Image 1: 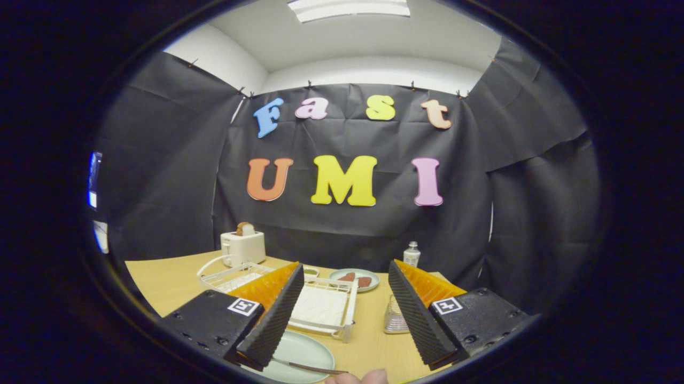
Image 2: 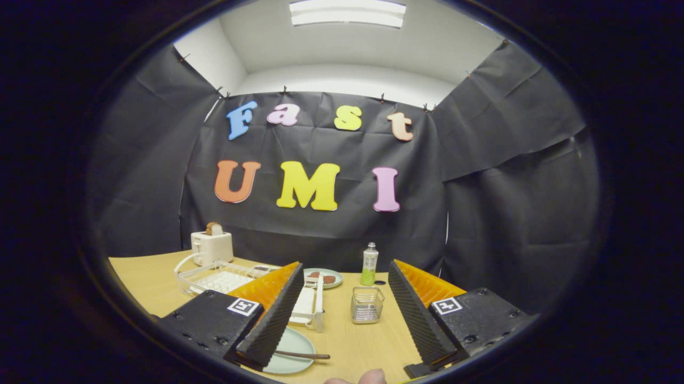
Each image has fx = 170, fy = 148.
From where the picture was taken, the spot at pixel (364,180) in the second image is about 96.9 centimetres away.
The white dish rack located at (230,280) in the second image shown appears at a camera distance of 41.1 centimetres.
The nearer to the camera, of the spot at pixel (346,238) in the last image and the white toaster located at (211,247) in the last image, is the white toaster located at (211,247) in the last image.
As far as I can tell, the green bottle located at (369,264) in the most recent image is 59.5 centimetres from the camera.
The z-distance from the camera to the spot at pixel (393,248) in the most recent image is 90.1 centimetres.
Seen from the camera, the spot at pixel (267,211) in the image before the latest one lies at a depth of 87.5 centimetres.
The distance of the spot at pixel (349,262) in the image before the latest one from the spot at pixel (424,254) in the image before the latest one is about 39.2 centimetres.
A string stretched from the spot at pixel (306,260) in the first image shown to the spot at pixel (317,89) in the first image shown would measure 127.4 centimetres.
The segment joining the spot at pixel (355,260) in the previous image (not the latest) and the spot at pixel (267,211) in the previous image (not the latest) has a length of 55.3 centimetres.
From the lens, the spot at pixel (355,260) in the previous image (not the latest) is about 81.1 centimetres away.
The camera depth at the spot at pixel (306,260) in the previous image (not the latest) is 83.0 centimetres.
